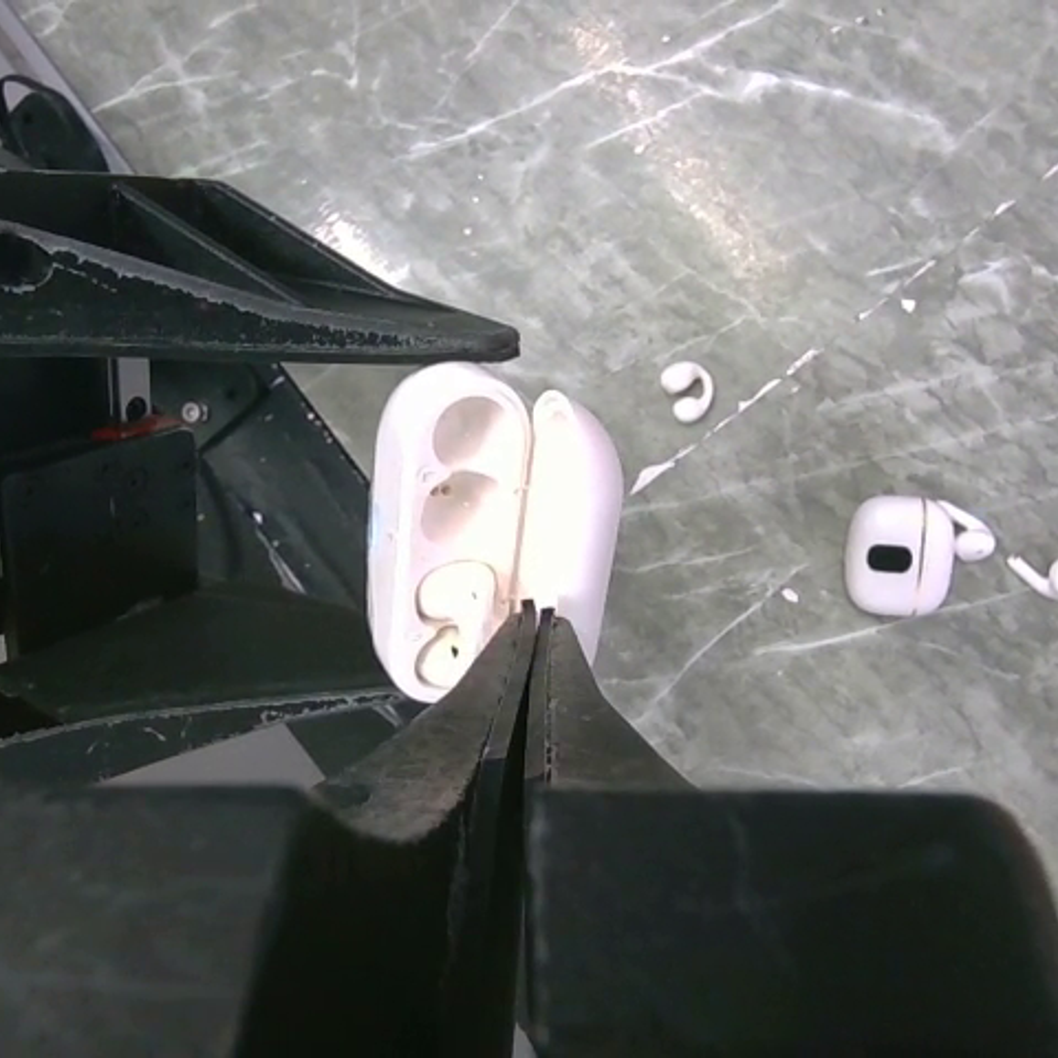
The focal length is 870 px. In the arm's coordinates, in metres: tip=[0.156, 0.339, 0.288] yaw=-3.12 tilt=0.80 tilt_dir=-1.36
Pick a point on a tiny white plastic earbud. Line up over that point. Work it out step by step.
Tiny white plastic earbud: pixel (975, 545)
Spot straight below the gripper: (670, 510)
Error right in the picture ≈ 0.137 m
Error up in the picture ≈ -0.013 m
Picture right, in the arm's axes = (cos(yaw), sin(yaw)) = (cos(-3.12), sin(-3.12)) = (-1.000, -0.022)
Picture up, in the arm's axes = (-sin(yaw), cos(yaw)) = (0.022, -1.000)
Move = error right * picture right + error up * picture up = 0.137 * (-1.000, -0.022) + (-0.013) * (0.022, -1.000) = (-0.137, 0.010) m
New position = tip + move = (0.156, 0.339) + (-0.137, 0.010) = (0.019, 0.349) m
Length of the move = sqrt((-0.137)^2 + 0.010^2) = 0.137 m
Lined up already (within 0.02 m)? 0.137 >= 0.02, so no
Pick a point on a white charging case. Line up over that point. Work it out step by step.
White charging case: pixel (900, 538)
Spot straight below the gripper: (670, 510)
Error right in the picture ≈ 0.103 m
Error up in the picture ≈ -0.009 m
Picture right, in the arm's axes = (cos(yaw), sin(yaw)) = (cos(-3.12), sin(-3.12)) = (-1.000, -0.022)
Picture up, in the arm's axes = (-sin(yaw), cos(yaw)) = (0.022, -1.000)
Move = error right * picture right + error up * picture up = 0.103 * (-1.000, -0.022) + (-0.009) * (0.022, -1.000) = (-0.103, 0.007) m
New position = tip + move = (0.156, 0.339) + (-0.103, 0.007) = (0.053, 0.346) m
Length of the move = sqrt((-0.103)^2 + 0.007^2) = 0.103 m
Lined up already (within 0.02 m)? 0.103 >= 0.02, so no
